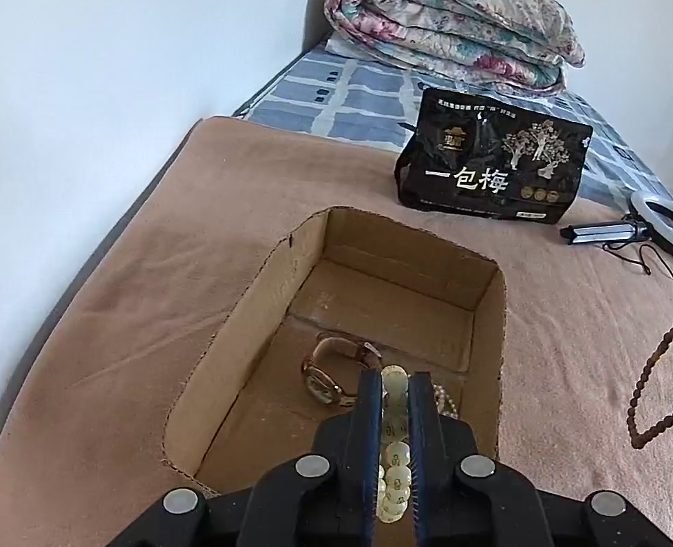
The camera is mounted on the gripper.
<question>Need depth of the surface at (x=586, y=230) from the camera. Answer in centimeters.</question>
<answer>Approximately 49.9 centimeters</answer>
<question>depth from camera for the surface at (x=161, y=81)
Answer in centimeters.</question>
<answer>Approximately 43.1 centimeters</answer>
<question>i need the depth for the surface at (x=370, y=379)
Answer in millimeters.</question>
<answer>Approximately 112 millimeters</answer>
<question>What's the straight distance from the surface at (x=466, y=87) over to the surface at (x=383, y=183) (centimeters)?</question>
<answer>Approximately 71.2 centimeters</answer>
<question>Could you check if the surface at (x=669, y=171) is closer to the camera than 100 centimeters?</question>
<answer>No</answer>
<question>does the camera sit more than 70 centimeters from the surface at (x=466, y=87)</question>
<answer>Yes</answer>
